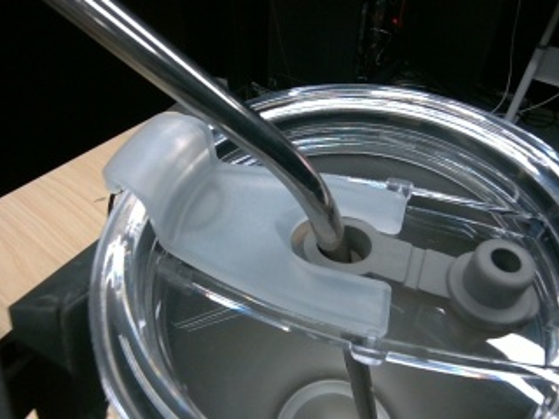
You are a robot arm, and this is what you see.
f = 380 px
- the point at <521, 110> depth from viewpoint: 1.75 m
- depth to the point at <495, 93>: 1.85 m
- the point at <484, 34> distance to camera: 1.49 m
- depth reading for the point at <409, 74>: 1.94 m
- d(the point at <530, 93>, the point at <484, 34>): 0.47 m
- the point at <530, 93> observed depth: 1.74 m
- the point at <315, 75> depth estimate: 1.73 m
- range the point at <315, 75> to the point at <495, 93>: 0.94 m
